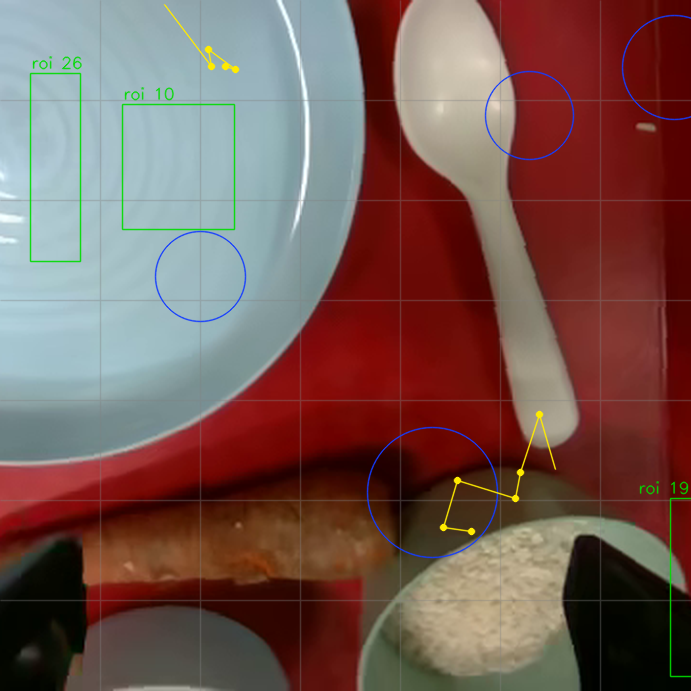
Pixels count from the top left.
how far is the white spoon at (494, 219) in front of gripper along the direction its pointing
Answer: about 11.8 cm
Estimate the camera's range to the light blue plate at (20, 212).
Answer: about 17.5 cm
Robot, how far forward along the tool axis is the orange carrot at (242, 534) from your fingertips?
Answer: about 8.4 cm
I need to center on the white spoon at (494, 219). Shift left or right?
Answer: right
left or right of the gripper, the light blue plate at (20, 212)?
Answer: left
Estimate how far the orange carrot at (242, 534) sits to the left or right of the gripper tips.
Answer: 2.8 cm to the left
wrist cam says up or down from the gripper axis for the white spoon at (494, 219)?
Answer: up
